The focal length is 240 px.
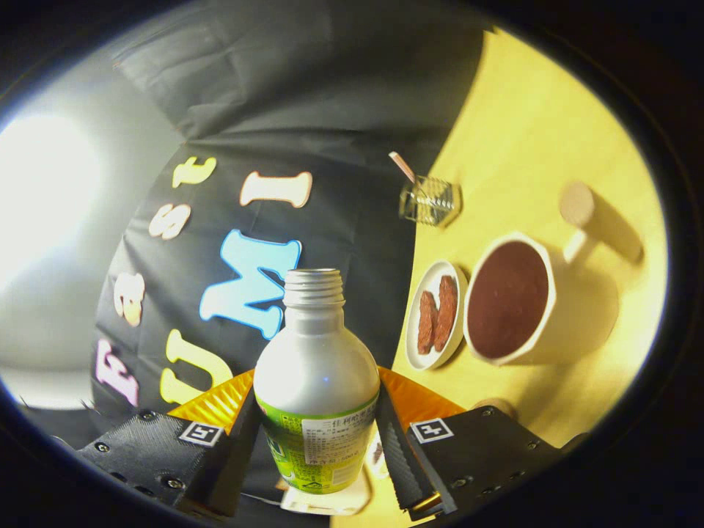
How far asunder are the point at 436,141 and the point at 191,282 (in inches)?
38.85

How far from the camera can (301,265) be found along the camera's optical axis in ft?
2.20

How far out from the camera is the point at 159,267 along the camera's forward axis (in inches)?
26.90

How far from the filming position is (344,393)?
86 mm

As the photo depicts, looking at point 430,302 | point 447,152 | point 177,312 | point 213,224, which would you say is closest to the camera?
point 430,302

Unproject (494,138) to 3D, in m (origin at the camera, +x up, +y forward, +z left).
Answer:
(0.228, 0.279, -0.237)

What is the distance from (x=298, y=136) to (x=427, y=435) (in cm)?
104.2

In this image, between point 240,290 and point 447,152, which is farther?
point 240,290

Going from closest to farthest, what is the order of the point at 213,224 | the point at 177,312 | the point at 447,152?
the point at 447,152 < the point at 177,312 < the point at 213,224

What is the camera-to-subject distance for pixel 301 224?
0.73m

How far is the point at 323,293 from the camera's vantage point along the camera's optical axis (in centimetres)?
10.0

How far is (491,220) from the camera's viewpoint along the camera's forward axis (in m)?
0.29

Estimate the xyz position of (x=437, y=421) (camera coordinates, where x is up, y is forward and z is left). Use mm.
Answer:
(-66, 67, -35)

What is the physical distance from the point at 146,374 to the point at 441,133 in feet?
4.57

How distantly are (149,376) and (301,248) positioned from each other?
0.76 meters

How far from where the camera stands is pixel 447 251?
428 millimetres

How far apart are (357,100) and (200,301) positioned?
91.4 centimetres

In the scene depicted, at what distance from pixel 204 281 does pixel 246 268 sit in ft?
0.51

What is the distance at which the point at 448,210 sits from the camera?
1.292 feet

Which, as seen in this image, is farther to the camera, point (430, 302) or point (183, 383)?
point (183, 383)

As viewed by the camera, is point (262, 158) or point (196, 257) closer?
point (196, 257)

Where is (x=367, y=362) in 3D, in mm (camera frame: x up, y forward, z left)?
(-52, 104, -9)

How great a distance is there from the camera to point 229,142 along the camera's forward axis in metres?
0.89
